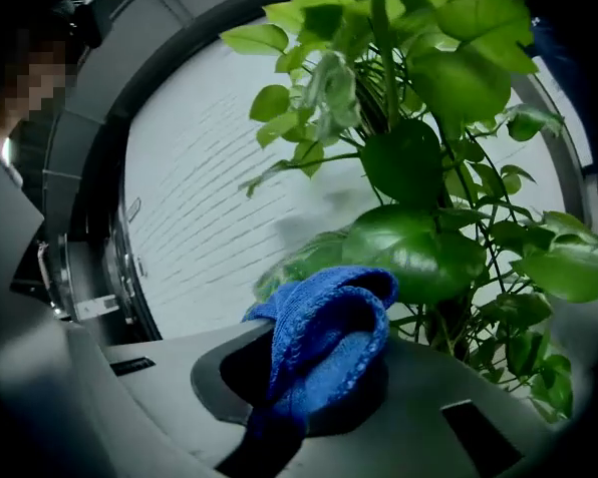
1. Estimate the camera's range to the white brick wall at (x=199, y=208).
I'd say 72.5 cm.
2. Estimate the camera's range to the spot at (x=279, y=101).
I'd say 31.6 cm.
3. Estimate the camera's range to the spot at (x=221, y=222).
I'd say 69.7 cm.
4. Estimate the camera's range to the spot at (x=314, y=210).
I'd say 60.8 cm.
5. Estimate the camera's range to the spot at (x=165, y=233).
I'd say 79.3 cm.
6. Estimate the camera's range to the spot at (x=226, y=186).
I'd say 68.8 cm.
